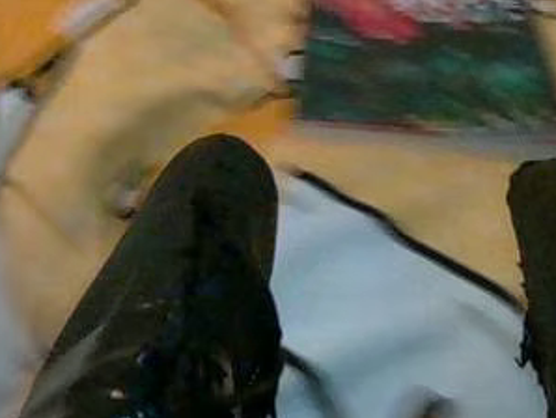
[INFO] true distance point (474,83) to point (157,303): 34.8 cm.
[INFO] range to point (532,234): 9.5 cm.
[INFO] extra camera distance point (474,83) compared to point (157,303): 32.1 cm.
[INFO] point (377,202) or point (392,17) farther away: Point (392,17).
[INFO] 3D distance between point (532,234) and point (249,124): 29.0 cm.
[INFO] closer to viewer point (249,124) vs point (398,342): Point (398,342).
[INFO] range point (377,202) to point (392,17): 16.1 cm.
